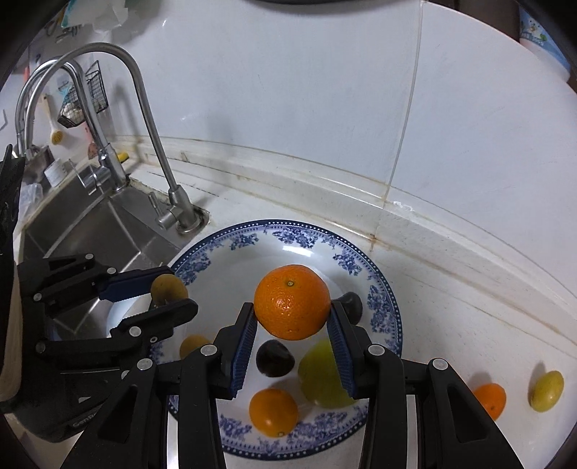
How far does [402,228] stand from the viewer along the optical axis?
20.7cm

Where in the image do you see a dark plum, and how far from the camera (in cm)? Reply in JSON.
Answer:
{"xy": [274, 357], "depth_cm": 13.8}

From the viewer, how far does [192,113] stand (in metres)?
0.252

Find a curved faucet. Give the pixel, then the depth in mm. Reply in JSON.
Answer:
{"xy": [173, 202], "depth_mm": 238}

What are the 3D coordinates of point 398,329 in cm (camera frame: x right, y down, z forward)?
(8.6, 6.6, 15.7)

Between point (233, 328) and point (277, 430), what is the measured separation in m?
0.078

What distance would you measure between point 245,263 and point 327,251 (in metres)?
0.080

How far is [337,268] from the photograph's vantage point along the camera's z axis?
0.665ft

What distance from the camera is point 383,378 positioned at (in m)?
0.060

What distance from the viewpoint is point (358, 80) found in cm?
13.8

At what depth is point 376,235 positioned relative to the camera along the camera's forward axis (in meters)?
0.230

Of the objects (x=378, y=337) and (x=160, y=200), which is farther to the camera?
(x=160, y=200)

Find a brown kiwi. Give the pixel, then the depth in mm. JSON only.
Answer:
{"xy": [168, 288], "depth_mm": 127}

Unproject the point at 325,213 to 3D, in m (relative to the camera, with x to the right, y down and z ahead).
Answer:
(0.038, -0.039, 0.248)

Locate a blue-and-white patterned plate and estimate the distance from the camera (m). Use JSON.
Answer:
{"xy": [382, 289], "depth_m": 0.183}

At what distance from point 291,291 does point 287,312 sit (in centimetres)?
1.0

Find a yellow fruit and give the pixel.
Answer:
(546, 390)

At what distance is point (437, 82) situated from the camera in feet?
0.341

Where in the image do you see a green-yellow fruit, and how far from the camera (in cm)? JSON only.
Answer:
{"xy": [321, 379], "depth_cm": 11.3}

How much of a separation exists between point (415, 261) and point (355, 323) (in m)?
0.110

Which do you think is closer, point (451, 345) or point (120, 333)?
point (120, 333)

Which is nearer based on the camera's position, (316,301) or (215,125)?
(316,301)

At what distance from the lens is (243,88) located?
0.193 meters
